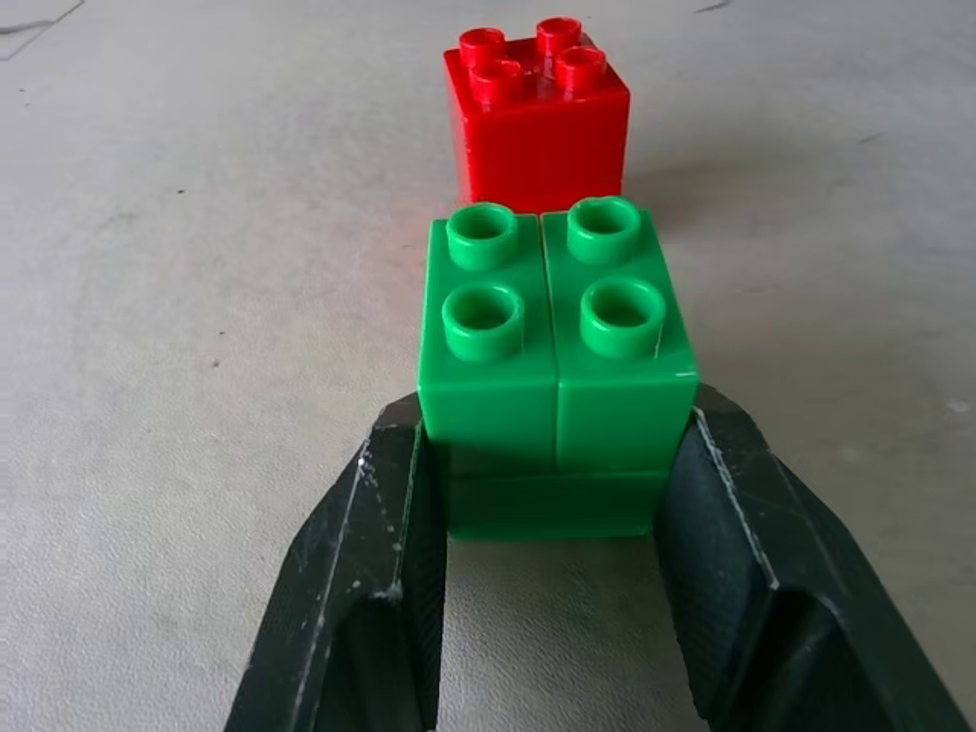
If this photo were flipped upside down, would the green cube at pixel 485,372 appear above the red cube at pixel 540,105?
Yes
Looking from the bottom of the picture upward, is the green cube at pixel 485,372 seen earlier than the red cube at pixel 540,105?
Yes
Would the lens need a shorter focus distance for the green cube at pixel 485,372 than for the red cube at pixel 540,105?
Yes
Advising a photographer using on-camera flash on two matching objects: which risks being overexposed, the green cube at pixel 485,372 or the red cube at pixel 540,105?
The green cube
